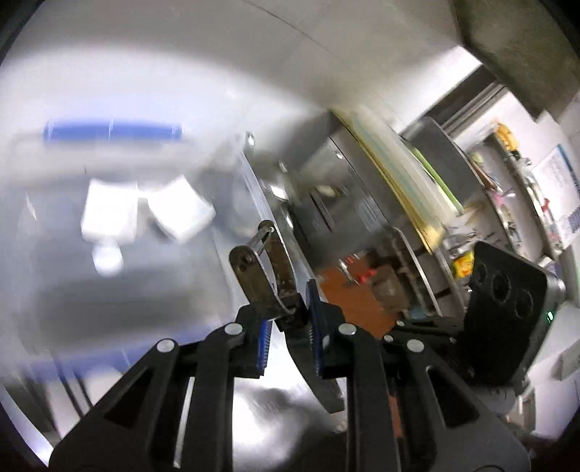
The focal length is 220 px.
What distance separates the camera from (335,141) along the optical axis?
443 millimetres

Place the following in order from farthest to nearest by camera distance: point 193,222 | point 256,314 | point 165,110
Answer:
1. point 193,222
2. point 165,110
3. point 256,314

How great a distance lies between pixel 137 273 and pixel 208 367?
28.8cm

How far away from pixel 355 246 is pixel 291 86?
1.091 ft

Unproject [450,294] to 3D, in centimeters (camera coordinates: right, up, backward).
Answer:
(154.0, -54.9, -166.2)

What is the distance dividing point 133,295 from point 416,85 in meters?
0.760

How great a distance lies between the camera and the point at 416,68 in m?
0.363

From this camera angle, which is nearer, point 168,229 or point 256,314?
point 256,314

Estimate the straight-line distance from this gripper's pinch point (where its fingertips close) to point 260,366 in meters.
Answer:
0.063

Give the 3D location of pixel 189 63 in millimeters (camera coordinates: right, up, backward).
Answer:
(-127, 222, -202)

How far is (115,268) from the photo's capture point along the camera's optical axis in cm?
24.4

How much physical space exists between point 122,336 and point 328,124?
549 millimetres

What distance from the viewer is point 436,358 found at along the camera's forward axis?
0.056 meters

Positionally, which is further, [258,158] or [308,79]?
[258,158]

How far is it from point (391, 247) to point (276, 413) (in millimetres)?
2212

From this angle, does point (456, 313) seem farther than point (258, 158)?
Yes

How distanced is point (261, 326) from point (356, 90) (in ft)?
1.561

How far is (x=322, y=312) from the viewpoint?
3.83 inches

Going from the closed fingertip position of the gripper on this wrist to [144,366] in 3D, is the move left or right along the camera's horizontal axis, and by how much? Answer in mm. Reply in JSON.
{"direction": "left", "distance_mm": 50}

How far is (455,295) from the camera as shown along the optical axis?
5.314ft

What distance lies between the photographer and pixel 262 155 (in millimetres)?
444

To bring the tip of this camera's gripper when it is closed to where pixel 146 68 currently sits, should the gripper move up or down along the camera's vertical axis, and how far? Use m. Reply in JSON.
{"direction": "up", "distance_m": 0.241}

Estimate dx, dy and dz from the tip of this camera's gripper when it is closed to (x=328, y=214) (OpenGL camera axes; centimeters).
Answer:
(8.8, 8.1, -34.6)

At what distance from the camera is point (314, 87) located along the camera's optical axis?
0.341 m

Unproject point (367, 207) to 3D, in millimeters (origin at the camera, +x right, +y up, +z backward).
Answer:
(156, 56, -419)

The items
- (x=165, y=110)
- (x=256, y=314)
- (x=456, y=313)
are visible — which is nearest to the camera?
(x=256, y=314)

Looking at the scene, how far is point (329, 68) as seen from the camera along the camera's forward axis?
1.020 feet
